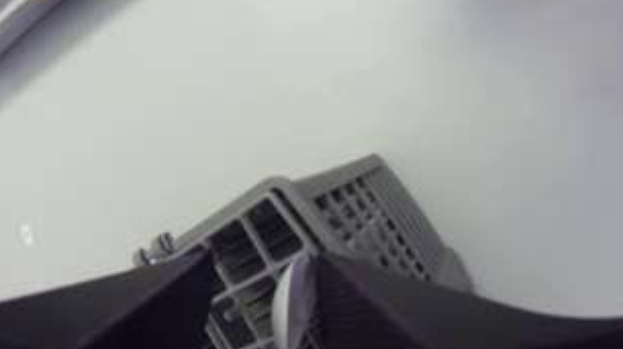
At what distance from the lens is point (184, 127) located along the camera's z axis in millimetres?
284

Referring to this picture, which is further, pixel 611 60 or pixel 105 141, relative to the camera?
pixel 105 141

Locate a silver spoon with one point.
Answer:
(295, 311)

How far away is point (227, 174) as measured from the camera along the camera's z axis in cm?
27.6

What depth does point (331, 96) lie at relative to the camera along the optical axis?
0.803ft

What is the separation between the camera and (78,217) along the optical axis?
0.336 metres

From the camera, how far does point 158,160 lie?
295mm

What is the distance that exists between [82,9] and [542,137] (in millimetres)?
324

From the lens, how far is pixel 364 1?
0.230 meters

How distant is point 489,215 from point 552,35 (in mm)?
95

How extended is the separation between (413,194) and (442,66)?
0.067m

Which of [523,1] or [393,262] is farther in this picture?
[523,1]

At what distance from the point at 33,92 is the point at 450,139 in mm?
334

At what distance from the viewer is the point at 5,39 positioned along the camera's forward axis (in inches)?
12.66

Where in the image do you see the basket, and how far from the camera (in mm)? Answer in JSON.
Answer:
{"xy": [356, 209], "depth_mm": 170}

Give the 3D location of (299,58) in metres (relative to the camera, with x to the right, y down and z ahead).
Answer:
(-0.006, -0.064, 0.249)

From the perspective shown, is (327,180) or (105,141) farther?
(105,141)

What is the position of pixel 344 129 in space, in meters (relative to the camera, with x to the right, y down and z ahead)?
(0.017, -0.024, 0.245)

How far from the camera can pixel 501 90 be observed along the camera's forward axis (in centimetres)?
21.1
